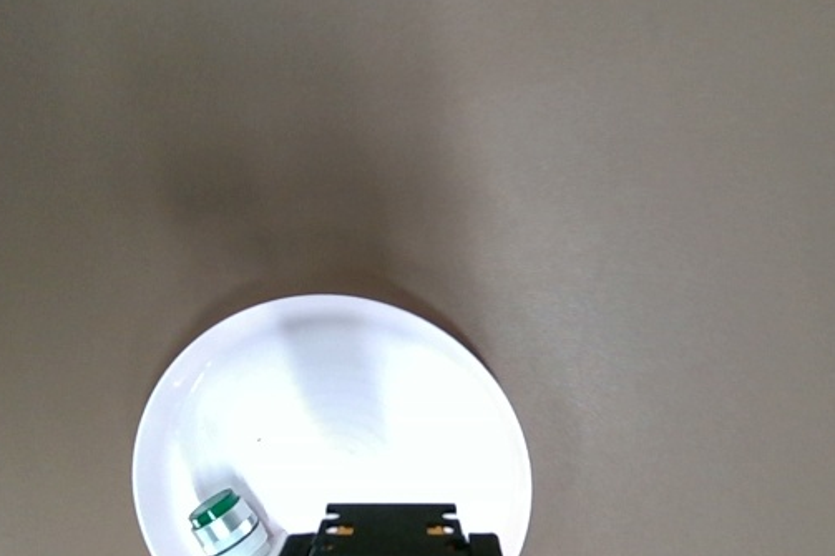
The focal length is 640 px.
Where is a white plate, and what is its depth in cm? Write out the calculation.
Location: (314, 400)
Edges: (134, 467), (516, 420)
Size in the image = √((516 − 134)² + (467 − 420)²) = 385 px
True size ≈ 17.7 cm
Depth = focal length × true size ÷ size in the image = 640 × 17.7 ÷ 385 = 29.4 cm
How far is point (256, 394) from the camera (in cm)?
29.8
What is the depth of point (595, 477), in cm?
30.9
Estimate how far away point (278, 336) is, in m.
0.29
